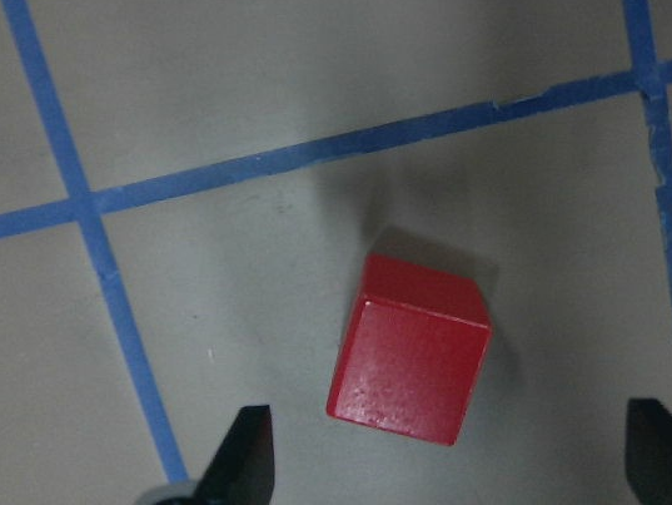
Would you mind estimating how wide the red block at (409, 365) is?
I'd put it at 51 mm.
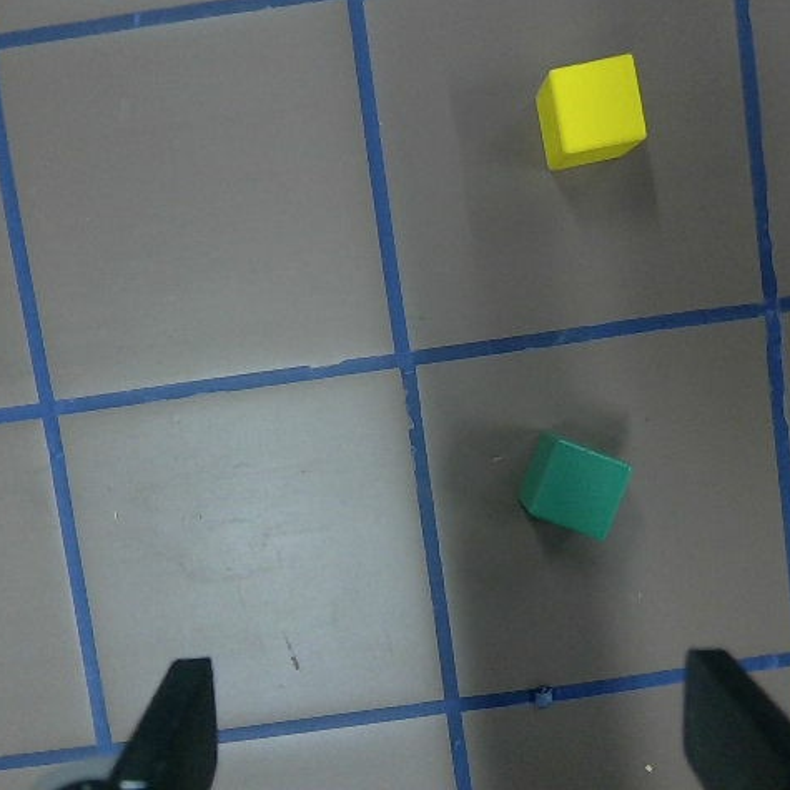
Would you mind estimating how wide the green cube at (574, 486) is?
I'd put it at 61 mm.
